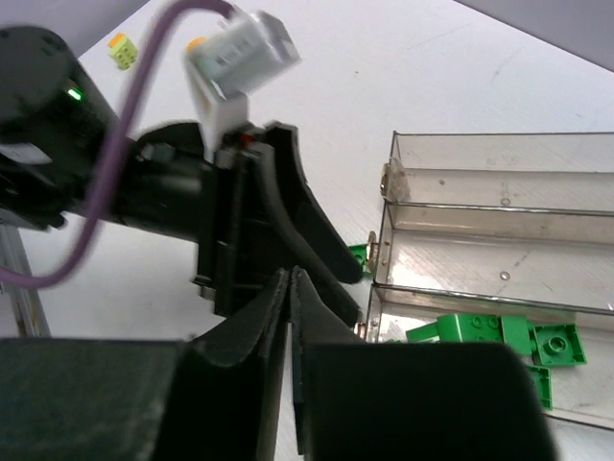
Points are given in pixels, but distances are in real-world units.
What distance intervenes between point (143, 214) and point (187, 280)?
0.794 ft

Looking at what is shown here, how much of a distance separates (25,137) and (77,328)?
0.384m

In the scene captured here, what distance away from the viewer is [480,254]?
36.6 centimetres

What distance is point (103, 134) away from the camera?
19.2 cm

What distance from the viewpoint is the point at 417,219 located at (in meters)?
0.368

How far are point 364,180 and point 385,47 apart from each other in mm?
213

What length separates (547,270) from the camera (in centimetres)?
34.3

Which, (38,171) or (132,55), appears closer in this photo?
(38,171)

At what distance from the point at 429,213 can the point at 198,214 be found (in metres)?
0.221

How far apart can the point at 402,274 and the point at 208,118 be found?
261 mm

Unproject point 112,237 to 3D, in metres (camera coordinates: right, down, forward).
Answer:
(-0.269, 0.002, 0.516)

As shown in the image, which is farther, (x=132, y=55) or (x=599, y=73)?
(x=132, y=55)

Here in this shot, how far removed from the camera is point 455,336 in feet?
1.030

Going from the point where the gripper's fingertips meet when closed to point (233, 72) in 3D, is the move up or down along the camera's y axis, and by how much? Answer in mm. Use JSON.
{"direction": "up", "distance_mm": 95}

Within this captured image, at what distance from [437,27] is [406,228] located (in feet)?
0.989

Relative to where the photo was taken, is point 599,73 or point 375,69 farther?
point 375,69

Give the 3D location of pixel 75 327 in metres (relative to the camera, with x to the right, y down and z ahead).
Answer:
(-0.295, 0.116, 0.473)

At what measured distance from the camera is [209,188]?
7.83 inches

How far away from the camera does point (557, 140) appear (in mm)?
339

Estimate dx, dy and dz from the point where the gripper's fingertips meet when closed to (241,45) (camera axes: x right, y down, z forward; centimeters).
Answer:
(-2.4, -10.5, 2.4)

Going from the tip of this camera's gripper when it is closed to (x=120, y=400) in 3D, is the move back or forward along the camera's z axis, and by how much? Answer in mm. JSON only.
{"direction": "back", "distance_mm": 113}

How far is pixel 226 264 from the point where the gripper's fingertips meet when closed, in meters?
0.072

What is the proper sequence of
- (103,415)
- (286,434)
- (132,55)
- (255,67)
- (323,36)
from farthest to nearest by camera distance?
(132,55) → (323,36) → (286,434) → (255,67) → (103,415)

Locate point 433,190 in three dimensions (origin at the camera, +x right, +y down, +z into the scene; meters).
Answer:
(0.137, -0.049, 0.408)

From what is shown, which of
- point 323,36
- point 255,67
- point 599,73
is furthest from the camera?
point 323,36

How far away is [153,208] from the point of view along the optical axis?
0.220m

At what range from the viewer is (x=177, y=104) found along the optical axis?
592 mm
